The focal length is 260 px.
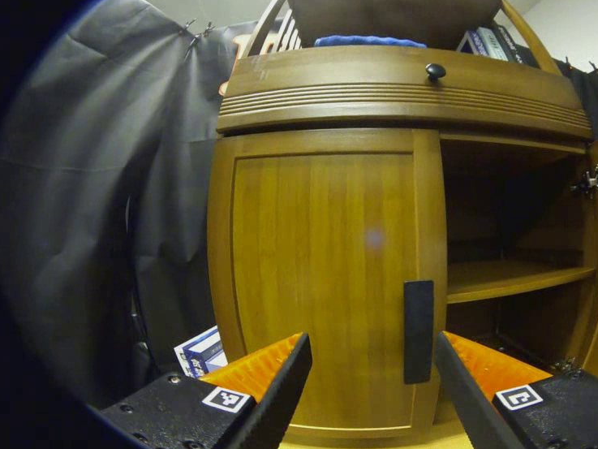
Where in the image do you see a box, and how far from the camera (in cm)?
(202, 351), 31.8 cm

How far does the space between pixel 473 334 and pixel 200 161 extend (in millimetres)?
941

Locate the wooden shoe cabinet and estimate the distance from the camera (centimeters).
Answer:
(390,95), 25.1 centimeters

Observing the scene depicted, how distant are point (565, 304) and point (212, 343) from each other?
23.34 inches

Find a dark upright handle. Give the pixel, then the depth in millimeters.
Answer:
(419,330), 209 millimeters

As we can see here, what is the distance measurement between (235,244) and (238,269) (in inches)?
1.21

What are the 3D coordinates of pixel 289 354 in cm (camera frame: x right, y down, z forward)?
(-1.0, 8.1, 12.9)

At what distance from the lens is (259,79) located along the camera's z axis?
29.7 centimetres

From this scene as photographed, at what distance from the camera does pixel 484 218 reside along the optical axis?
49.0cm

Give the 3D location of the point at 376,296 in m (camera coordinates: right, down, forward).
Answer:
(0.077, 0.087, 0.253)

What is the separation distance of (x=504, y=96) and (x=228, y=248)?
0.403 meters

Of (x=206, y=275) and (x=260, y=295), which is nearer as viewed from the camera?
(x=260, y=295)

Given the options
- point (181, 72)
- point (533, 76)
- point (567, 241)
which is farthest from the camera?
point (181, 72)

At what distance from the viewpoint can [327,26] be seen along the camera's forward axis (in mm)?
522

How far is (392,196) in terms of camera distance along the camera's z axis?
25.4 cm

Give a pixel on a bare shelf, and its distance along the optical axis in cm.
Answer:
(515, 277), 26.0 cm

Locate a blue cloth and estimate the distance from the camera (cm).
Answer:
(368,41), 28.7 cm

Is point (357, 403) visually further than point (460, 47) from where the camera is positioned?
No

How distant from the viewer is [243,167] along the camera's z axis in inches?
11.48

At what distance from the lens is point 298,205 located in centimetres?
27.5

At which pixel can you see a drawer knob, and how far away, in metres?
(436, 71), 0.223 metres

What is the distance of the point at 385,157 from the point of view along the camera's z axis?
10.12 inches

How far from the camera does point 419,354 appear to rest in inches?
8.17
